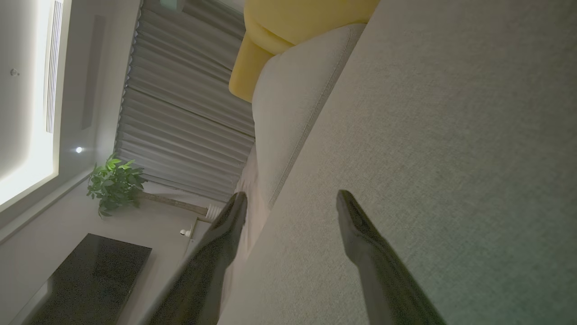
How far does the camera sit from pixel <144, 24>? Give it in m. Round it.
Approximately 2.88 m.
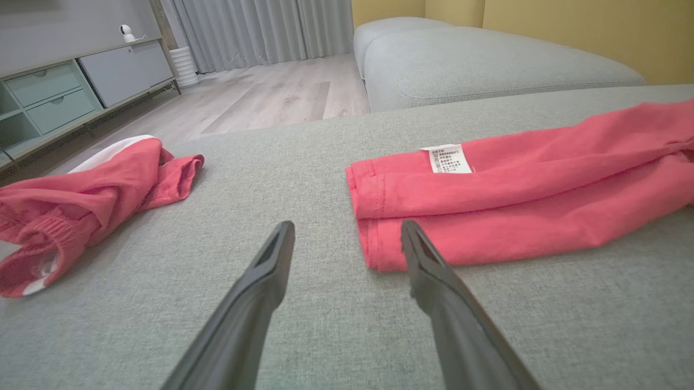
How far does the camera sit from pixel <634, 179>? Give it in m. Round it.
Approximately 0.16 m.
